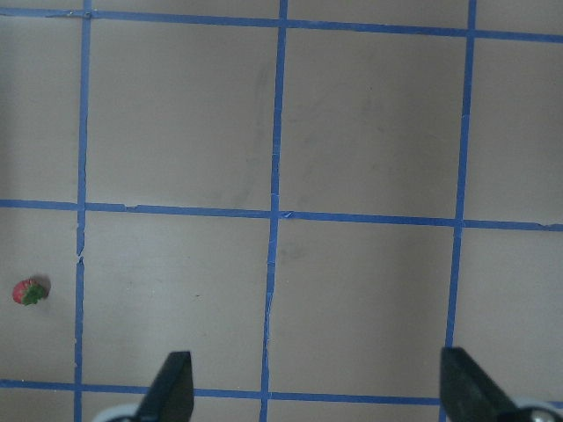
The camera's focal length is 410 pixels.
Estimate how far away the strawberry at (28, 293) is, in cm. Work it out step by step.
Physical span ≈ 3.2 cm
Edge pixels: (18, 283), (36, 301)
Apparent span = √((36 − 18)² + (301 − 283)²) = 25 px
Distance from the camera = focal length × physical span / apparent span = 410 × 3.2 / 25 = 52.5 cm
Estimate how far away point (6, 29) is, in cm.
50.1
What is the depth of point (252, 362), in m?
0.53
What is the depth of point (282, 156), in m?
0.52
